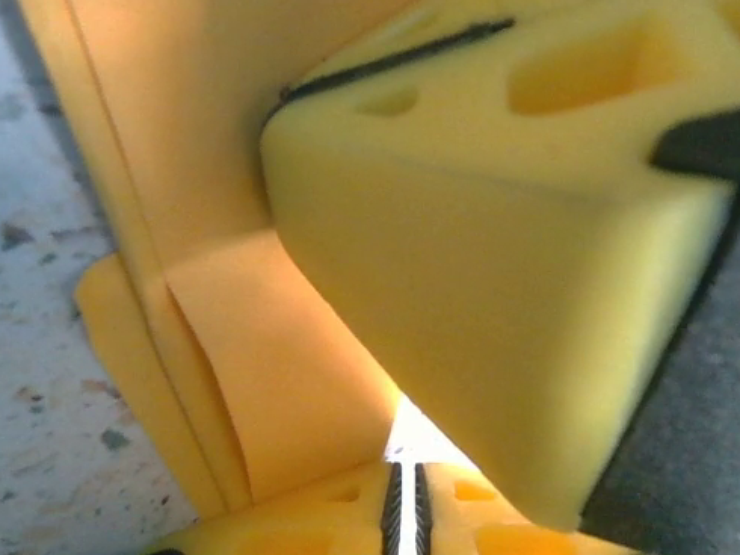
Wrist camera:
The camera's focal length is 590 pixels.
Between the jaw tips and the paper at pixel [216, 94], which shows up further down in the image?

The jaw tips are further down in the image.

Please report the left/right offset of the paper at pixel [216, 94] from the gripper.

Maybe 16 mm to the left.

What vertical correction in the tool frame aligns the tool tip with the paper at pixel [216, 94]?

Roughly 64 mm up.

